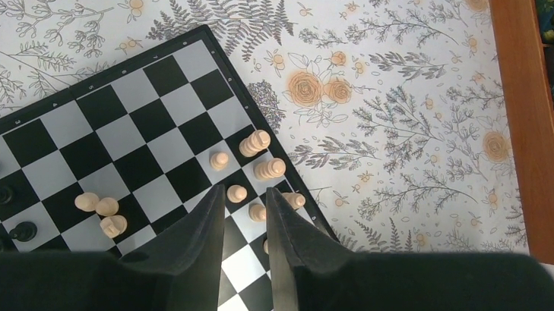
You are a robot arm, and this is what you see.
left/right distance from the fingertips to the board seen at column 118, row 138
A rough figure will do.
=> left by 12 cm
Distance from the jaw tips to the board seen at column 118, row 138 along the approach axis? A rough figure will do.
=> approx. 11 cm
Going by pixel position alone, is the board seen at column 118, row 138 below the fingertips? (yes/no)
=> no
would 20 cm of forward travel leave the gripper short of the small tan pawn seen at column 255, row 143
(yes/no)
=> no
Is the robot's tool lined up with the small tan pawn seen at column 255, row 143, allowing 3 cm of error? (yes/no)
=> no
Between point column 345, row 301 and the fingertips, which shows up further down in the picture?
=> point column 345, row 301
